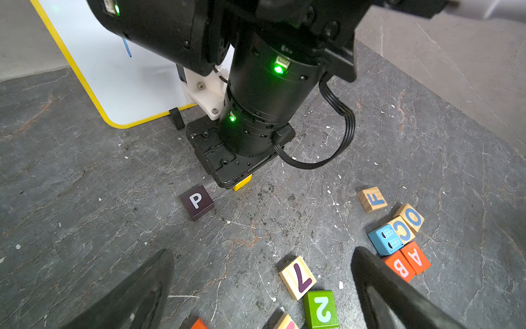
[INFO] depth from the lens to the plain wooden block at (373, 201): 27cm
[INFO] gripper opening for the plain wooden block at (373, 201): 3cm
